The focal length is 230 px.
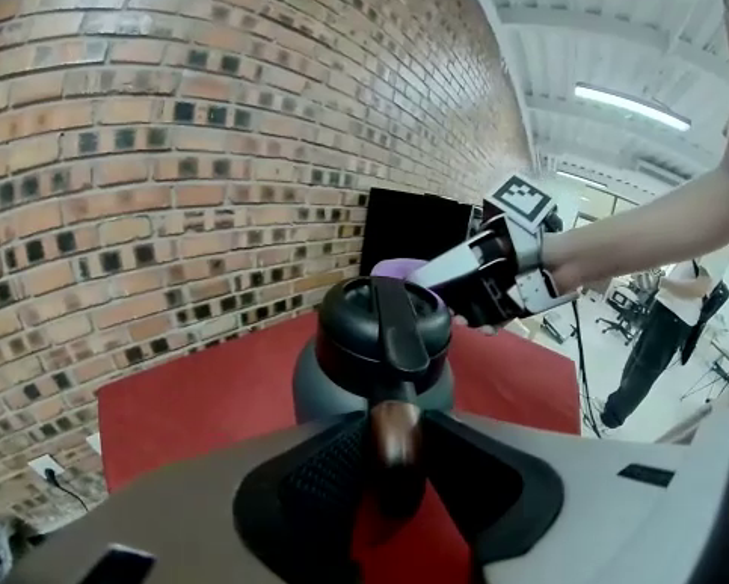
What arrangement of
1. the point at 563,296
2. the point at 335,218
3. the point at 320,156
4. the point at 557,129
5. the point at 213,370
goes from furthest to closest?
the point at 557,129 > the point at 335,218 > the point at 320,156 > the point at 213,370 > the point at 563,296

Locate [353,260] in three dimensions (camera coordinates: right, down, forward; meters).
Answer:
(-0.046, -0.134, 0.956)

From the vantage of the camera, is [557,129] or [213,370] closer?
[213,370]

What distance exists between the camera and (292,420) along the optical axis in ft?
0.928

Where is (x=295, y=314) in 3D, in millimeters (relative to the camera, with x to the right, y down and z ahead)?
(-256, 83, 830)

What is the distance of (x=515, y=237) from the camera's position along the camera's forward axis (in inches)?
7.36

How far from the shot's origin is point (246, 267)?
626 millimetres

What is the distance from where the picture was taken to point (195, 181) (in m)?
0.438

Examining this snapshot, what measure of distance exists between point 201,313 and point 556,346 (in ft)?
9.874

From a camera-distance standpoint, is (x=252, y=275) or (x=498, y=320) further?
(x=252, y=275)

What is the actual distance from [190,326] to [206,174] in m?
0.393

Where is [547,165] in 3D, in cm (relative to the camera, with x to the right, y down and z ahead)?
(410.9, -296.7, 382.4)

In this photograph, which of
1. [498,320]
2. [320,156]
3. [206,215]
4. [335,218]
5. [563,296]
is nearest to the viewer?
[563,296]

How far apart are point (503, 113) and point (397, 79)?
175.6 cm

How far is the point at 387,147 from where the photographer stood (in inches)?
32.28

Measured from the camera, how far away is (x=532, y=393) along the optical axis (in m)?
0.352

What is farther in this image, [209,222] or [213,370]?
[209,222]

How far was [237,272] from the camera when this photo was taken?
60.9 cm

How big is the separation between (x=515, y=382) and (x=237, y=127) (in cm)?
84.3

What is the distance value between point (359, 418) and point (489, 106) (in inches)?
87.19

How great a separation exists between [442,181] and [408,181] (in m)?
0.390

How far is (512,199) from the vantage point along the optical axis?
7.78 inches

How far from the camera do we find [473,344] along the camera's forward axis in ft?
1.618
